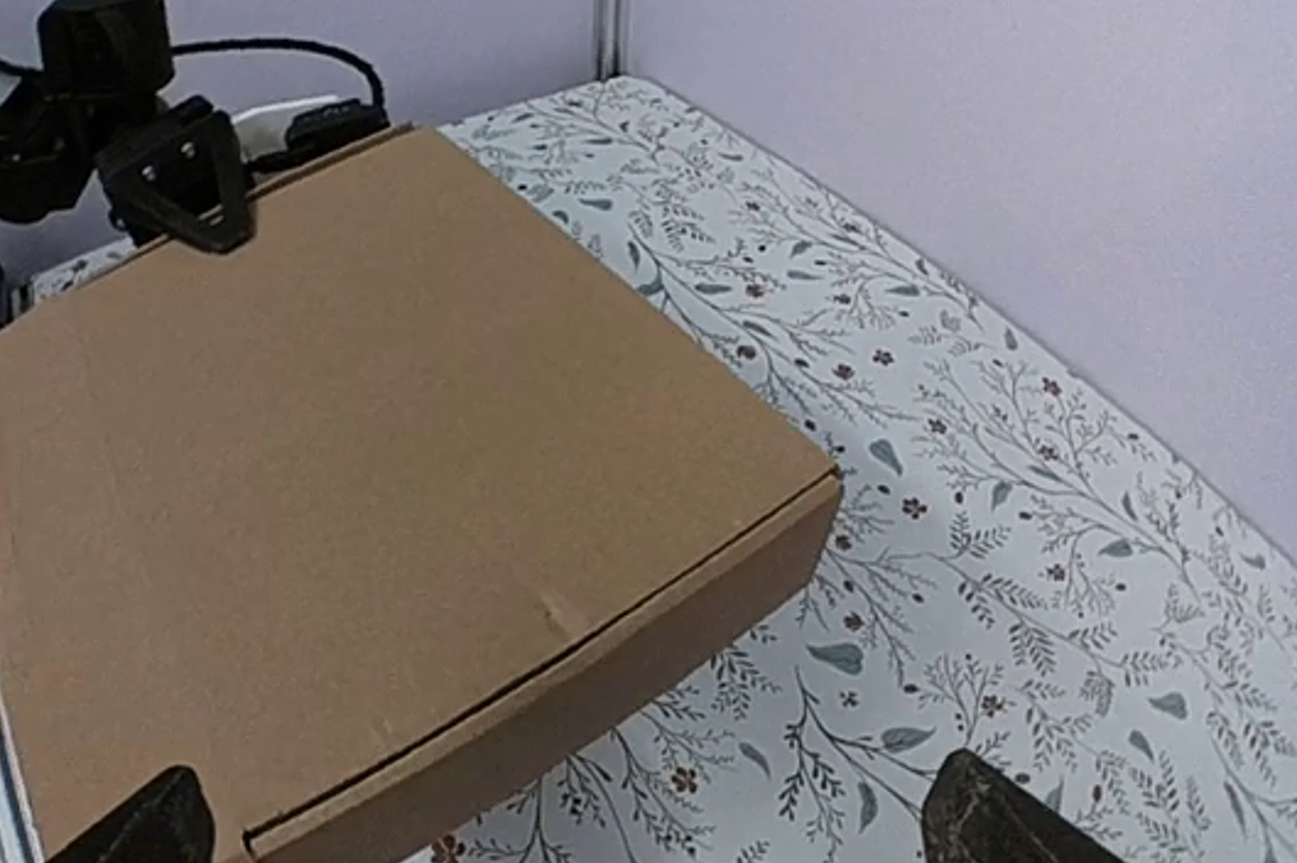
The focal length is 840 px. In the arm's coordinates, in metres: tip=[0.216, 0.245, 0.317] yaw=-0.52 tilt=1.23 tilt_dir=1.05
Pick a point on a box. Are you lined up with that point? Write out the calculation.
Box: at (366, 503)
Going straight down, the gripper lands: below the picture
Error right in the picture ≈ -0.054 m
Error up in the picture ≈ 0.113 m
Picture right, in the arm's axes = (cos(yaw), sin(yaw)) = (cos(-0.52), sin(-0.52)) = (0.868, -0.497)
Picture up, in the arm's axes = (-sin(yaw), cos(yaw)) = (0.497, 0.868)
Move = error right * picture right + error up * picture up = -0.054 * (0.868, -0.497) + 0.113 * (0.497, 0.868) = (0.009, 0.125) m
Target = tip + move = (0.216, 0.245) + (0.009, 0.125) = (0.225, 0.370) m
Distance to move = sqrt(0.009^2 + 0.125^2) = 0.125 m
Lined up (within 0.02 m)? 0.125 >= 0.02, so no
